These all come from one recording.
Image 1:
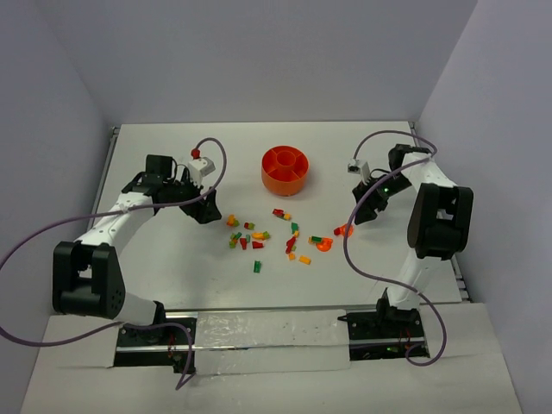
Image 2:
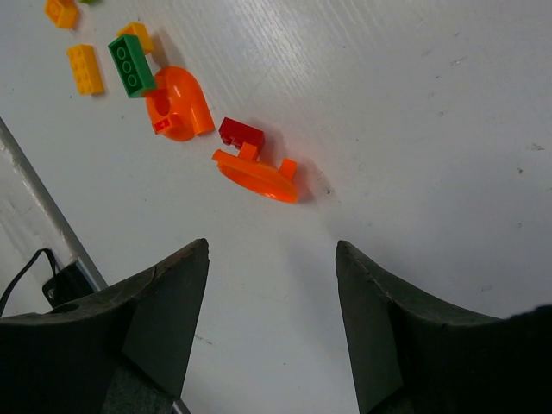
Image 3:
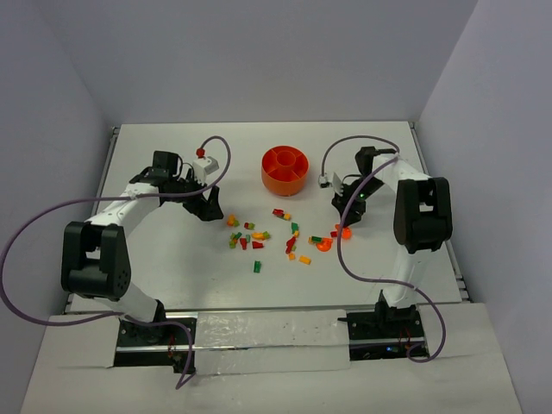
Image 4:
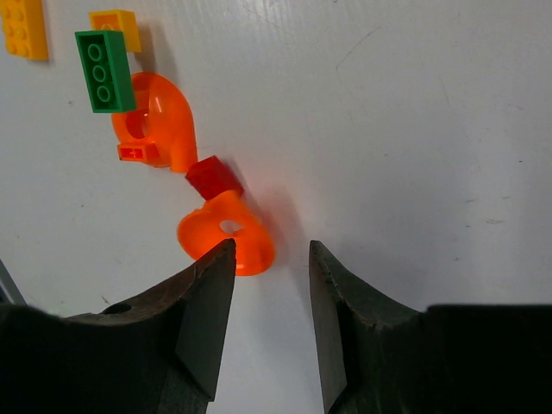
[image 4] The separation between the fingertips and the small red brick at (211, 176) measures 42 mm.
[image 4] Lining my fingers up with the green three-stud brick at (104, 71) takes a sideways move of 68 mm to the left.
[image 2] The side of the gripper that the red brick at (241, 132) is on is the left.
